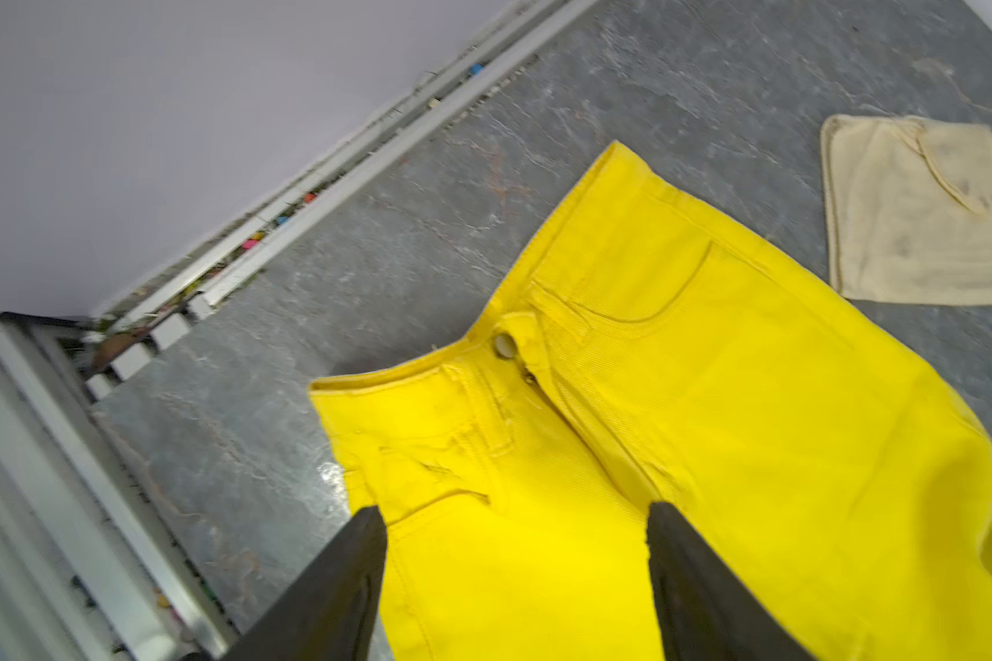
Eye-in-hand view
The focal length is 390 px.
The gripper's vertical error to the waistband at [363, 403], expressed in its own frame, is 65 mm down.
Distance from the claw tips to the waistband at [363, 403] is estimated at 161 mm.
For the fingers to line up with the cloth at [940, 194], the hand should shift 335 mm to the right.
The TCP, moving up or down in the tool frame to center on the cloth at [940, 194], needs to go 25 mm up.
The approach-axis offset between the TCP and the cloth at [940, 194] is 242 mm.
